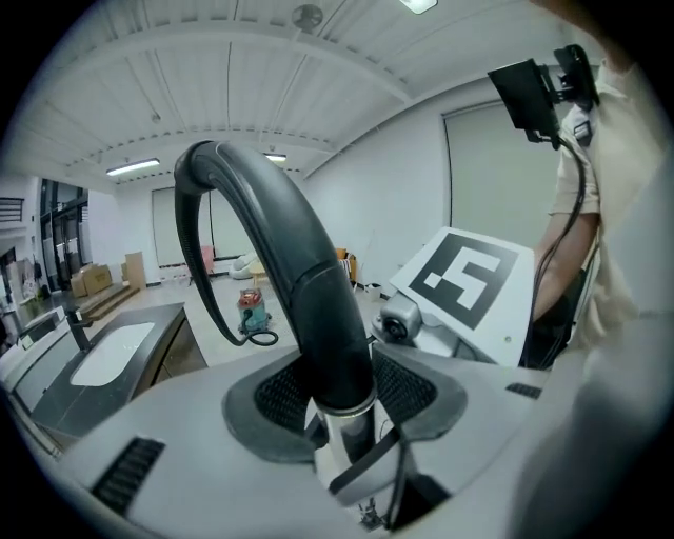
[request] Say whether the vacuum cleaner seen at x=251, y=311 is located less than 0.9 m from the camera that shot this. (yes/no)
[reply] no
[request] Find which of the point at x=435, y=155 and the point at x=196, y=310 lies farther from the camera.
[reply] That's the point at x=196, y=310.
[request] Is the point at x=443, y=158 farther from the camera than the point at x=335, y=201, or is it the other way around?
[reply] The point at x=335, y=201 is further.
